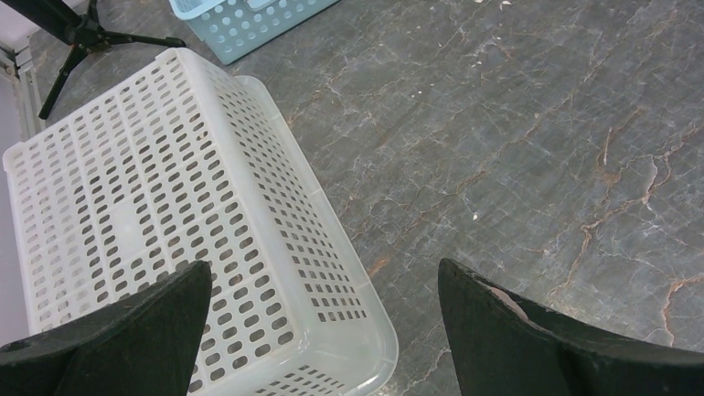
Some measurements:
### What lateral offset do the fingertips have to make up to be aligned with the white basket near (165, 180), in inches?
4.5 in left.

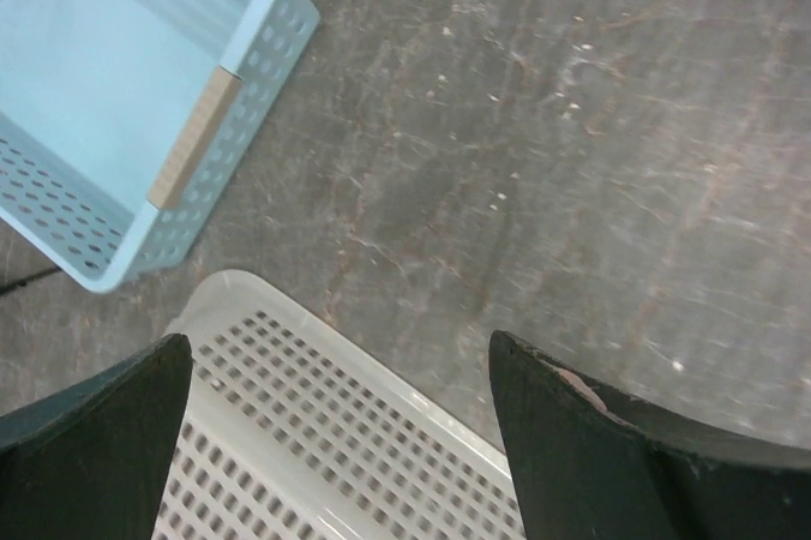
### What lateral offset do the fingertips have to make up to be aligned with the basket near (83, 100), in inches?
7.3 in left.

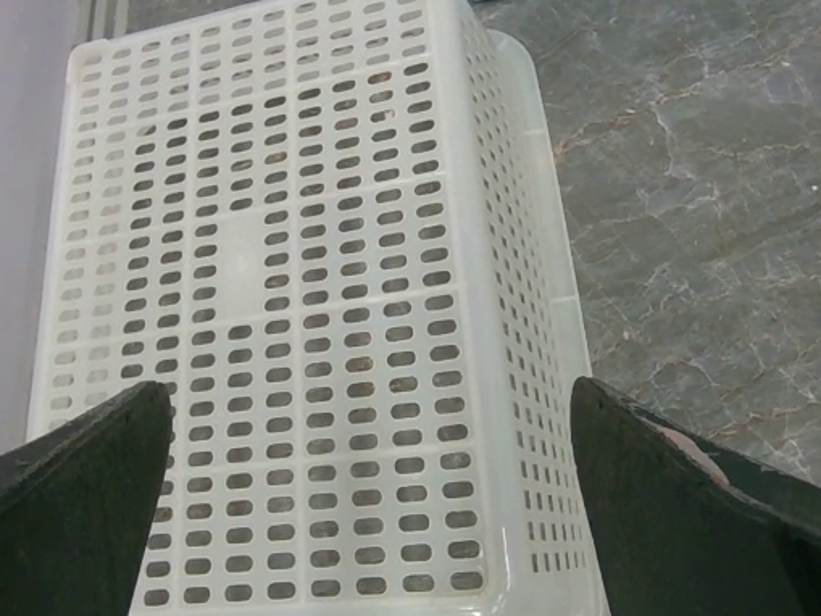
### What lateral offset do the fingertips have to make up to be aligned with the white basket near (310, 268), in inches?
0.9 in left.

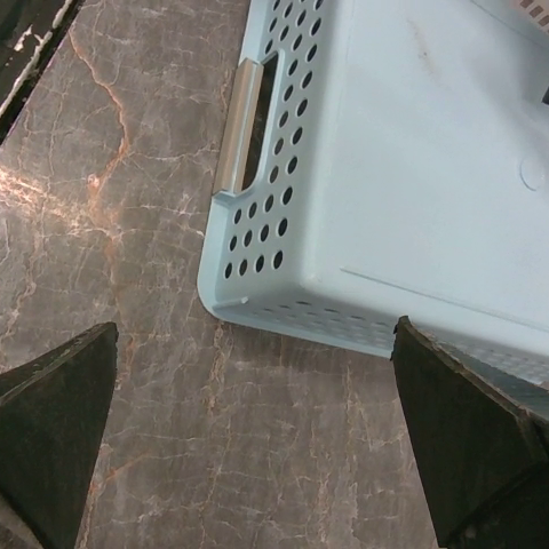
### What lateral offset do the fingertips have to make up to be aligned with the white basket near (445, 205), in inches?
3.5 in right.

